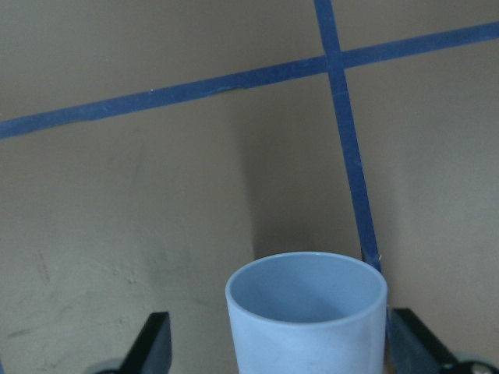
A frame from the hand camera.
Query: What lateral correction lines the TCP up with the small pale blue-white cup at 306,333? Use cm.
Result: right by 1.0 centimeters
